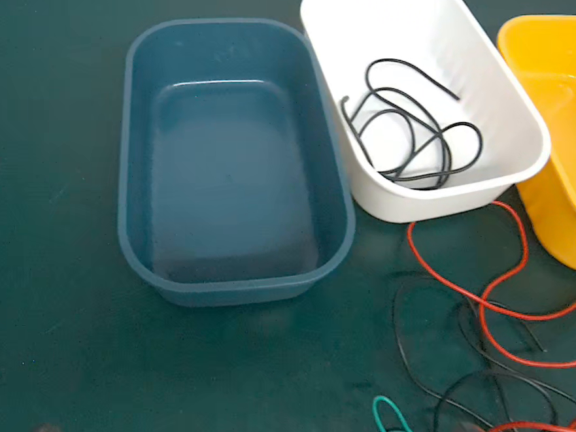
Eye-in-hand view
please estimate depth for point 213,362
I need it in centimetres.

31.7 cm, roughly.

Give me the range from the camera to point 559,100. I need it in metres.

Point 559,100 sits about 0.493 m away.

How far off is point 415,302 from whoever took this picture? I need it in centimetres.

I'd estimate 36.3 cm.

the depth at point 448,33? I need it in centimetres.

Around 46.0 cm.

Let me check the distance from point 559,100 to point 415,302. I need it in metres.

About 0.290 m apart.

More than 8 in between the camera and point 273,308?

yes

